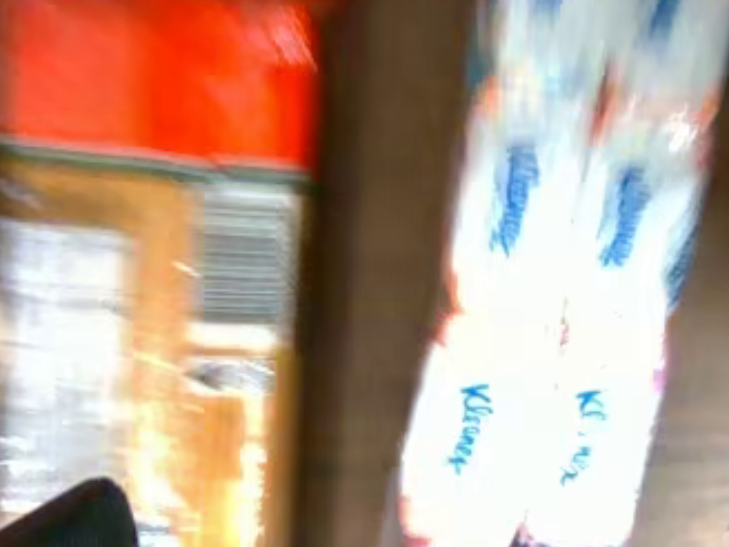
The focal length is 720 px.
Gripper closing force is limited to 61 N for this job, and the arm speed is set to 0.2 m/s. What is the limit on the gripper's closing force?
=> The closing force is limited to 61 N.
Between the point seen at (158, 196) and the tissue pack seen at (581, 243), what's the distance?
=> I get 0.108 metres.
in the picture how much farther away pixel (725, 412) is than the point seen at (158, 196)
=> My estimate is 0.031 metres.
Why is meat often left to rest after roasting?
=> Resting lets the juices settle back through the meat, so less runs out when it is cut.
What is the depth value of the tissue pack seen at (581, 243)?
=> It's about 0.153 metres away.
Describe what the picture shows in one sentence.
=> A blurry close-up shows white Kleenex packs with blue lettering on a brown surface, next to a shiny red and orange-tan package with a printed label.
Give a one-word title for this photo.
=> Tissues
